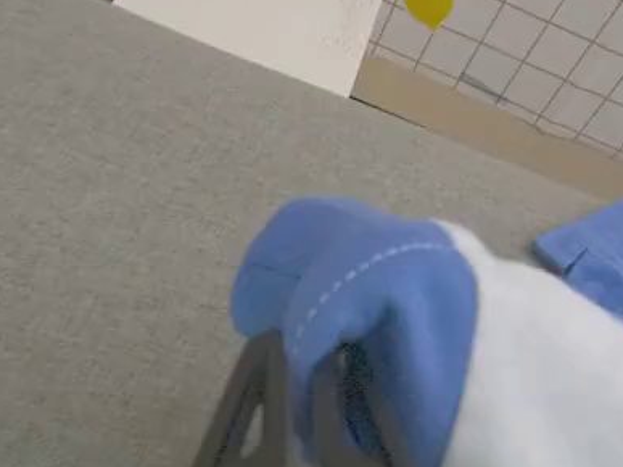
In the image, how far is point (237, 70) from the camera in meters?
0.348

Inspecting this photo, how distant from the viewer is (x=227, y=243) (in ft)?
0.880

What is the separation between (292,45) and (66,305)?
53.1cm

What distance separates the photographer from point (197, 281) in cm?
25.4

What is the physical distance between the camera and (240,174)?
0.295 meters

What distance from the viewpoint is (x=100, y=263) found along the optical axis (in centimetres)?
24.7

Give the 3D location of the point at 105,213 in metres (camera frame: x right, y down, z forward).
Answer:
(-0.069, -0.007, 0.261)

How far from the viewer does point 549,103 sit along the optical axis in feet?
2.884

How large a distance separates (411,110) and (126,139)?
0.663 m

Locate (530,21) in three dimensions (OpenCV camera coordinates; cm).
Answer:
(21.8, -21.2, 81.8)

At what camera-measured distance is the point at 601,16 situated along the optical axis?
79.9 centimetres

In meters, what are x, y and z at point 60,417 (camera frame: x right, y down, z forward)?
(-0.069, 0.050, 0.209)

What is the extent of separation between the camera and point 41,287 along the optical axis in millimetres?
235

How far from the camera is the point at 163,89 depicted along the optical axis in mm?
319

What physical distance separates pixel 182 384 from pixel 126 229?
6.1 cm
